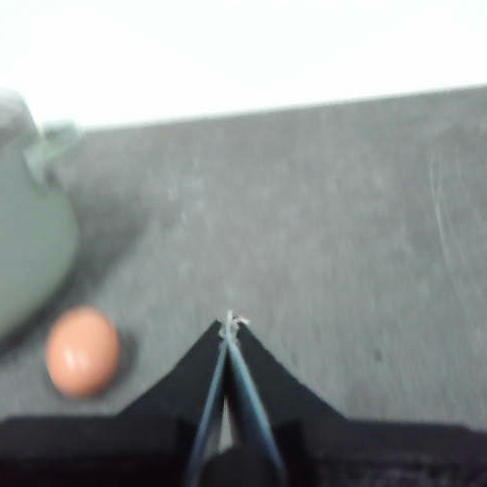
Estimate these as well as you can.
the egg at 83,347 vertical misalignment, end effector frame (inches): down 3.6
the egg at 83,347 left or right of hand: left
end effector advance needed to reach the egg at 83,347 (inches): 4.9
